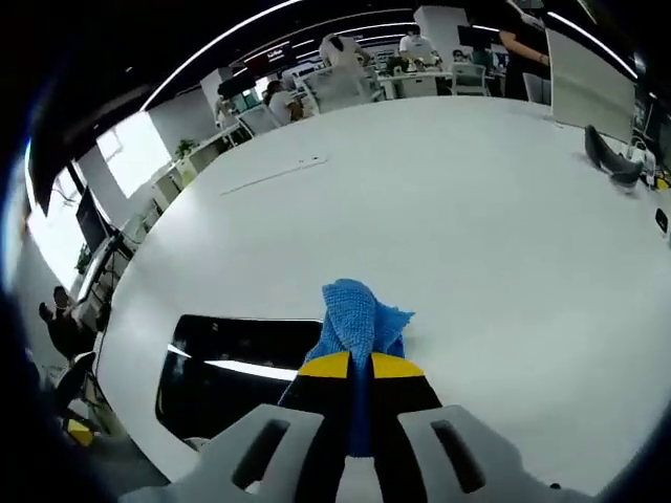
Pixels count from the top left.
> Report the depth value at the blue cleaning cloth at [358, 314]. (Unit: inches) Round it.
The depth is 4 inches.
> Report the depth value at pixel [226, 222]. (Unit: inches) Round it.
The depth is 15 inches.
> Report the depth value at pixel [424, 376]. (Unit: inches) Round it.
The depth is 3 inches.
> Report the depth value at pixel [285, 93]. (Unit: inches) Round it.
The depth is 66 inches.
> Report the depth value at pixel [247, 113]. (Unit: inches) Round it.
The depth is 64 inches.
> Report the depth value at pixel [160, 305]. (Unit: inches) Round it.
The depth is 11 inches.
